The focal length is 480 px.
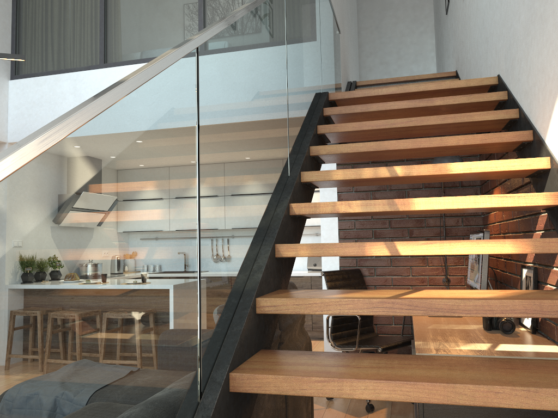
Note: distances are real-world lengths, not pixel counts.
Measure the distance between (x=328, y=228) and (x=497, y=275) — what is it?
1.46 m

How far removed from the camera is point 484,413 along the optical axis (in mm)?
1946

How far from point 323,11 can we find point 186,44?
268 centimetres

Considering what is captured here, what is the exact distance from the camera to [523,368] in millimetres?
1295

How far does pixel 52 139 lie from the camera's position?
739mm

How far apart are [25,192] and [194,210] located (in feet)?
1.88

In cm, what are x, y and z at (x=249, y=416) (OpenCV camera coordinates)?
(-9, 63, 146)

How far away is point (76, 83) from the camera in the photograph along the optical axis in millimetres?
5132

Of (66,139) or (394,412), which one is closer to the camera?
(66,139)

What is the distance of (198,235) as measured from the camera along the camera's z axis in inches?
50.2

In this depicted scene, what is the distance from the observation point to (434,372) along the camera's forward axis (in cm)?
128

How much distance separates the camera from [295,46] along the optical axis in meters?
2.56

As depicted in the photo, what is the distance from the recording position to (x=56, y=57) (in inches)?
208

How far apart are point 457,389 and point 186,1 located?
4.74m

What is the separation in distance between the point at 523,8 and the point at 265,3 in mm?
1369

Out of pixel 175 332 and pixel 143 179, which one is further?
pixel 175 332

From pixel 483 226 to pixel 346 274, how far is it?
1.20 meters

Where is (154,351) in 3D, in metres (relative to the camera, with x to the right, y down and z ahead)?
(-0.26, 0.30, 1.02)

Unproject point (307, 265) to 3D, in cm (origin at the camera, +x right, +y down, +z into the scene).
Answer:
(40, 80, 680)

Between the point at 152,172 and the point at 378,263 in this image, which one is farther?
the point at 378,263

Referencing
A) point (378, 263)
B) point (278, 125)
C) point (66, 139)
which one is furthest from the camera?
point (378, 263)

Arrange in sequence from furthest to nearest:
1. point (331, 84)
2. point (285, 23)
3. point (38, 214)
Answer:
1. point (331, 84)
2. point (285, 23)
3. point (38, 214)

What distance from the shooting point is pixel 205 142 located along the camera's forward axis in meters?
1.33
